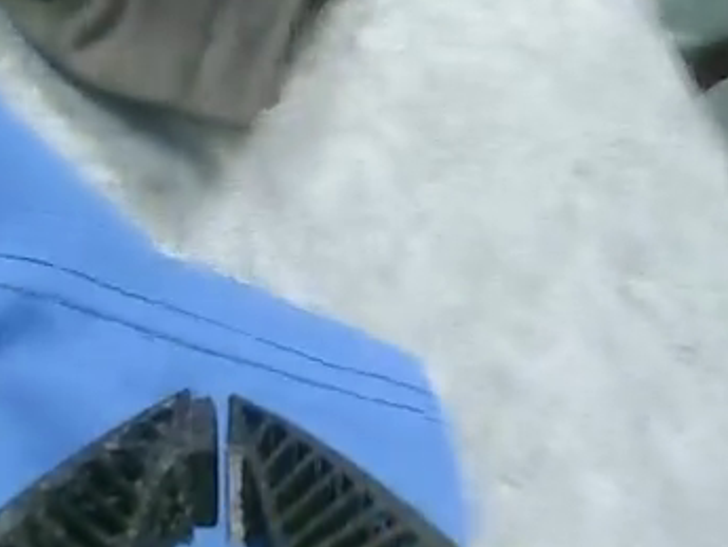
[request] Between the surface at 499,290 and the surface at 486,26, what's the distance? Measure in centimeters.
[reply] 8.3 cm
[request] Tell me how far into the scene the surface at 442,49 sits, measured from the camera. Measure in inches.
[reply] 11.0 in
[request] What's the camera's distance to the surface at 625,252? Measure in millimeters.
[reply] 291 mm
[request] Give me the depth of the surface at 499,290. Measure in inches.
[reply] 10.3 in
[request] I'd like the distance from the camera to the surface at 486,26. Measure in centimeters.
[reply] 29.1 cm
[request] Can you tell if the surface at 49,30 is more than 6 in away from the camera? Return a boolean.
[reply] true
